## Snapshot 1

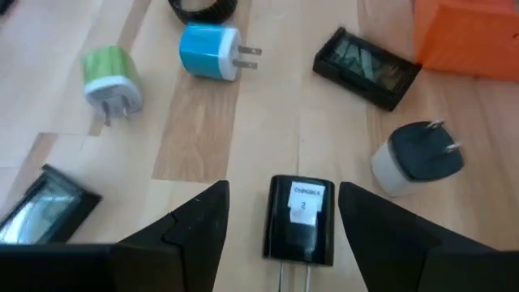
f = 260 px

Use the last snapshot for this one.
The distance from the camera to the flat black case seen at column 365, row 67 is 17.4 centimetres.
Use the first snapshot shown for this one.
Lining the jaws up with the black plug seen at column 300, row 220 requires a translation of 0.8 centimetres right and 1.7 centimetres down.
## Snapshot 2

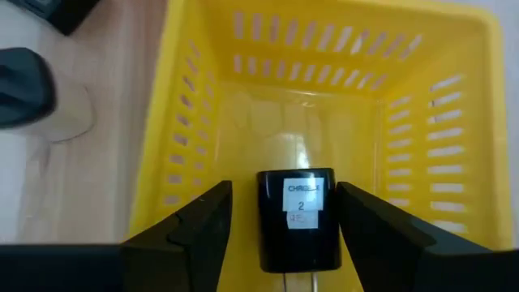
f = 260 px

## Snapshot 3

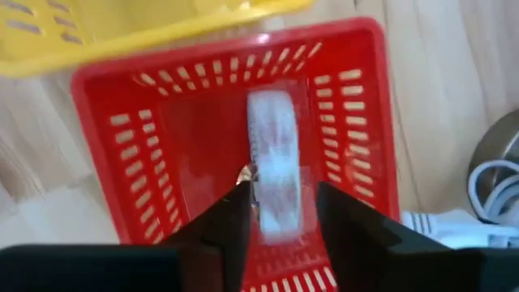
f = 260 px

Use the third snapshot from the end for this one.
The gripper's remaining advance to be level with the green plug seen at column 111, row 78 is 6.6 centimetres.
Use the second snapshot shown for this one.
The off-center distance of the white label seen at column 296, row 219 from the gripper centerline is 0.3 centimetres right.
